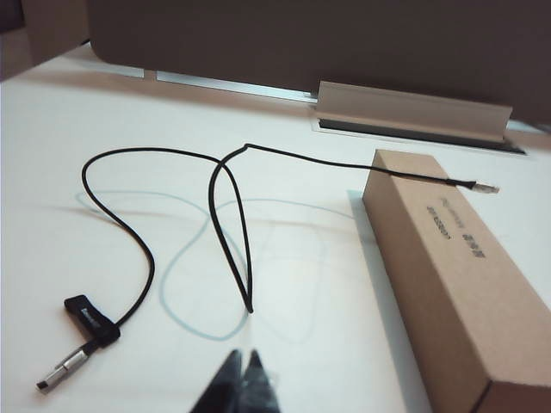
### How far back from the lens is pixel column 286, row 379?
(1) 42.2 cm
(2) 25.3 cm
(2) 25.3 cm

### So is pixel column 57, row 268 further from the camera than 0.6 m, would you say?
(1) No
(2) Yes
(1) No

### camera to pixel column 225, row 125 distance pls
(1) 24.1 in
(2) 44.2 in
(1) 24.1 in

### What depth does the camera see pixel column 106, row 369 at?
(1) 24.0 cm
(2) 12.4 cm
(1) 24.0 cm

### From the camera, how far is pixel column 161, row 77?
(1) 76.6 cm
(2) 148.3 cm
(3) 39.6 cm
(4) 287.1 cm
(1) 76.6 cm

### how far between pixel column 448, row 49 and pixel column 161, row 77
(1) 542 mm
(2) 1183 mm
(1) 542 mm

